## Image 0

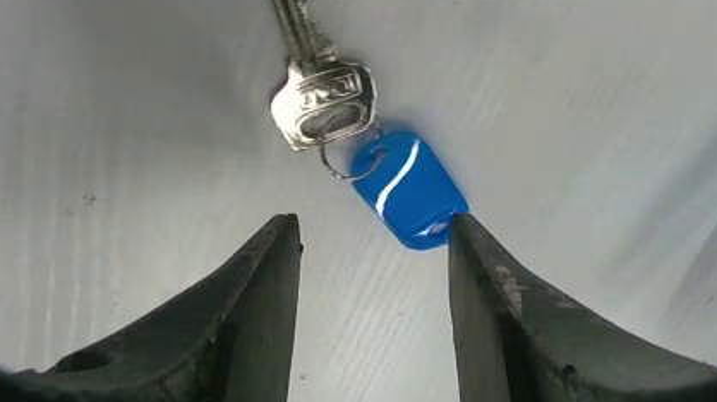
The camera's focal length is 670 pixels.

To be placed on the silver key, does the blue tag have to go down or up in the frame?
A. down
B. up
B

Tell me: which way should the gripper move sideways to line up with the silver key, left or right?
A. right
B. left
B

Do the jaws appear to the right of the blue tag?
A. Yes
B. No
B

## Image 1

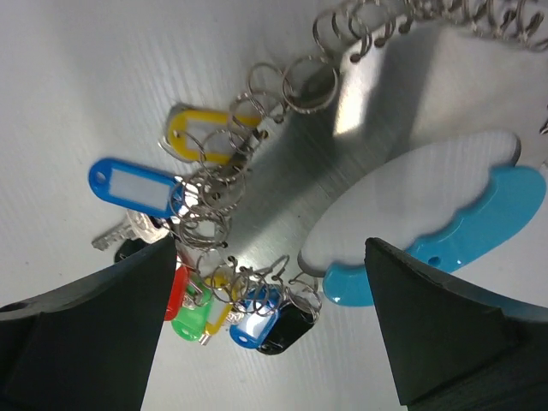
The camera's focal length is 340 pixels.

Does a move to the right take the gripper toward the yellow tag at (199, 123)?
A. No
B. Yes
A

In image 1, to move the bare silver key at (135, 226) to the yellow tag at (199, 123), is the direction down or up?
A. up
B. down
A

